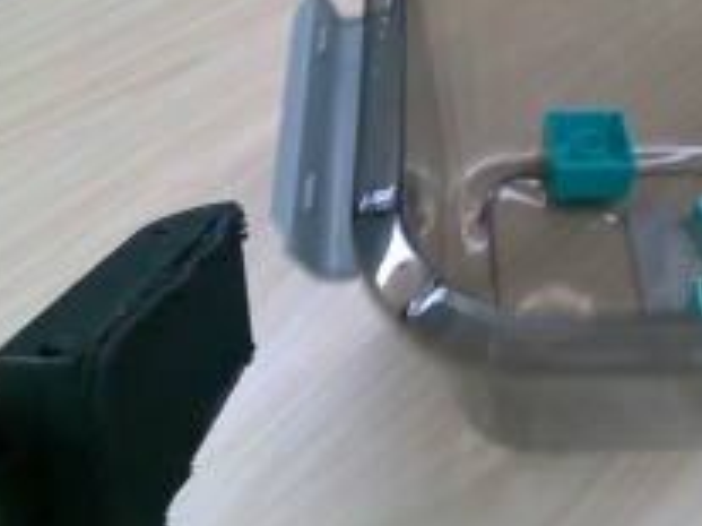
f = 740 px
What distance is the point at x=381, y=446 from the camera at? Roughly is fine. Say it as you would aloud.

Twenty-six centimetres

Is the point at x=208, y=59 more distant from the camera than 20 centimetres? Yes or no?

Yes

Given the point at x=676, y=324 and the point at x=28, y=388, return the one closer to the camera.

The point at x=28, y=388

Depth order question: does the point at x=551, y=483 come after the point at x=557, y=144 going away from the camera? Yes or no?

No

What depth does the camera see the point at x=381, y=151 at? Roughly is fine. Say it as you would aloud.

Sixteen centimetres

How far is the point at x=557, y=144 away from the point at x=208, y=59? Roughly is fine. Say it as you would aloud.

Eighteen centimetres

